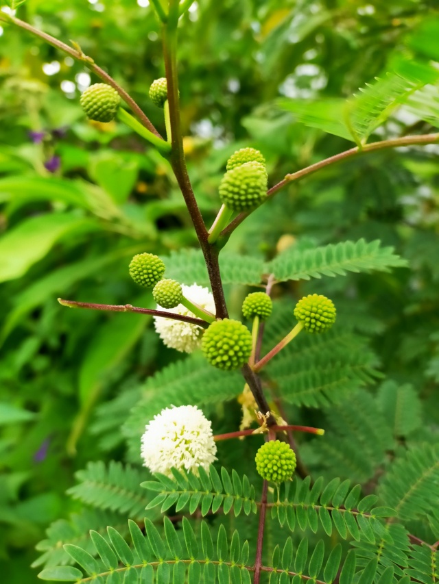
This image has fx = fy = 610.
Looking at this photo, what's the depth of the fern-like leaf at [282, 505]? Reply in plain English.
18.2 centimeters, roughly.
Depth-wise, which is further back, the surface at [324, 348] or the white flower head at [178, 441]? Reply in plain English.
The surface at [324, 348] is further away.
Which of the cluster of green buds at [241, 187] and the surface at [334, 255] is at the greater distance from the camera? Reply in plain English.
The surface at [334, 255], I'd say.
